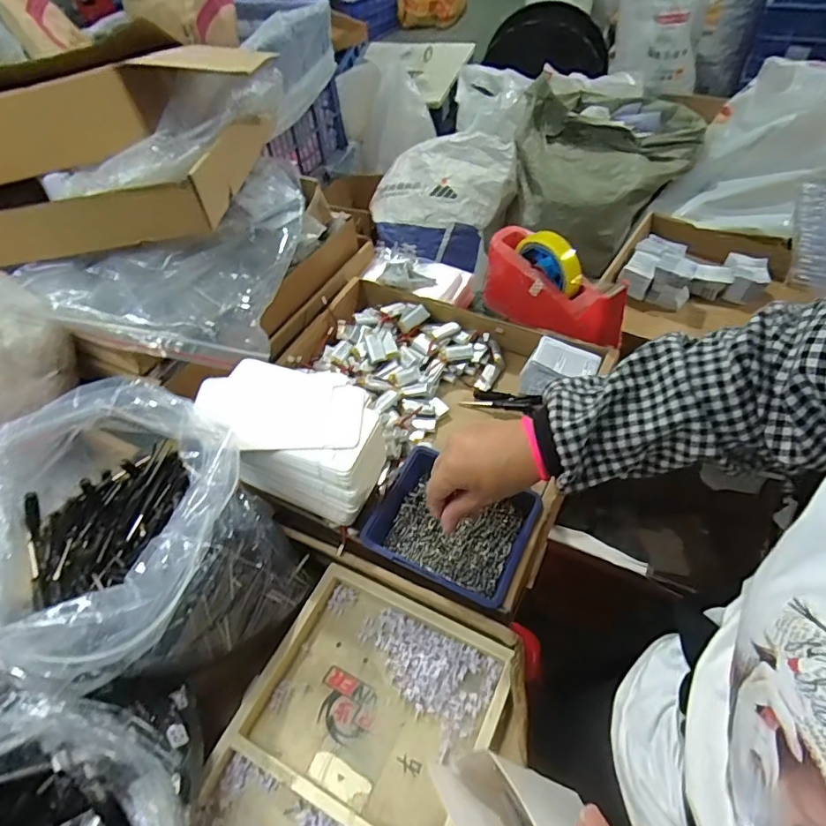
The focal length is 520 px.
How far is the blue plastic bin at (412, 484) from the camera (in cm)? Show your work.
Edges: (386, 491), (521, 558)
Actual span ≈ 14.6 cm
Apparent span = √((521 - 386)² + (558 - 491)²) = 151 px
Distance from the camera = focal length · actual span / apparent span = 520 · 14.6 / 151 = 50.3 cm
